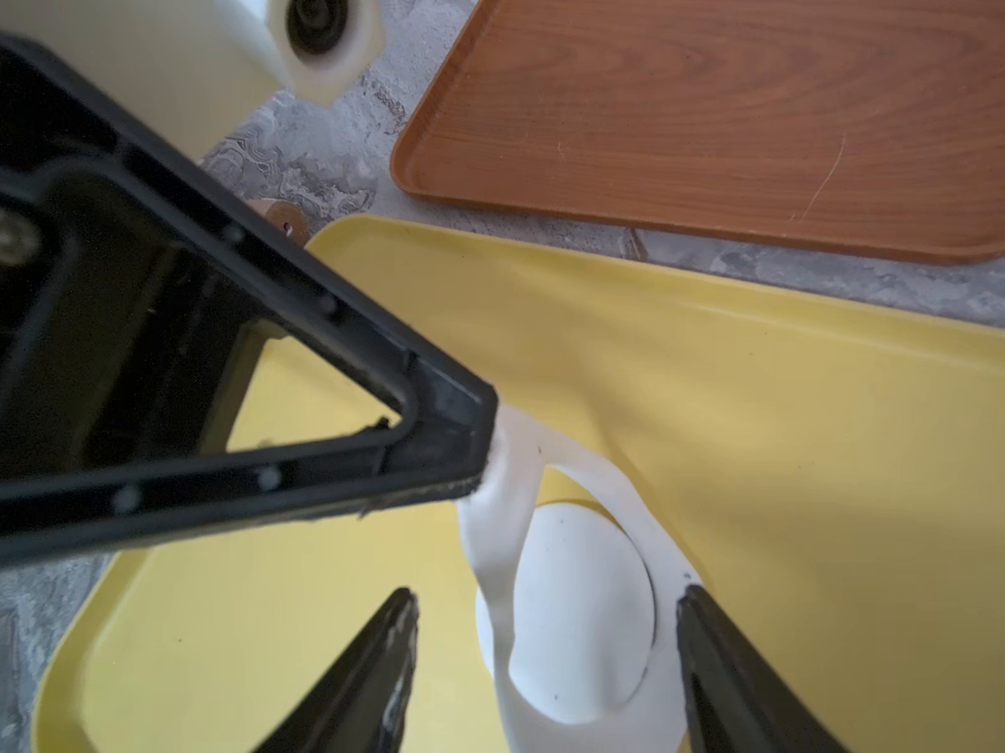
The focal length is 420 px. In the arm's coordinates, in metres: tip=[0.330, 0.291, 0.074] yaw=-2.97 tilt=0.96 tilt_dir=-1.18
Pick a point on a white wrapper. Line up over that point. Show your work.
White wrapper: at (578, 605)
Going straight down, the gripper lands at: (604, 607)
Gap right in the image ≈ -0.009 m
Gap up in the image ≈ 0.001 m
Image right, in the arm's axes = (cos(yaw), sin(yaw)) = (cos(-2.97), sin(-2.97)) = (-0.985, -0.171)
Image up, in the arm's axes = (-sin(yaw), cos(yaw)) = (0.171, -0.985)
Move = gap right * image right + gap up * image up = -0.009 * (-0.985, -0.171) + 0.001 * (0.171, -0.985) = (0.009, 0.001) m
Goal = tip + move = (0.330, 0.291) + (0.009, 0.001) = (0.339, 0.292) m
Distance to move = sqrt(0.009^2 + 0.001^2) = 0.009 m
Lined up to begin with (within 0.02 m)? 0.009 < 0.02, so yes
